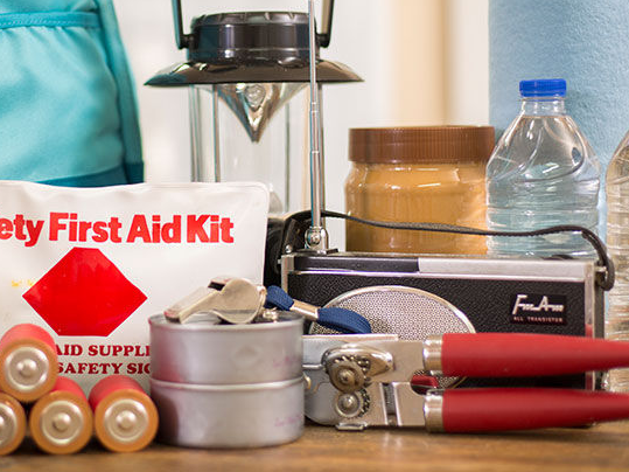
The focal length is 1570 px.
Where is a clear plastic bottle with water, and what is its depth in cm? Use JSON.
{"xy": [543, 178], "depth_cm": 106.3}
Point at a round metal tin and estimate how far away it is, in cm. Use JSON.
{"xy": [225, 351], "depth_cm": 85.4}
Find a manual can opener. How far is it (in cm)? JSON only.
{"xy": [393, 365], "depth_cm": 90.1}
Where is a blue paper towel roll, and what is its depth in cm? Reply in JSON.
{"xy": [573, 29], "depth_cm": 106.9}
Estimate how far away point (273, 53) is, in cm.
104.6
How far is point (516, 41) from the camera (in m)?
1.093
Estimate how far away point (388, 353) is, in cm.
90.1
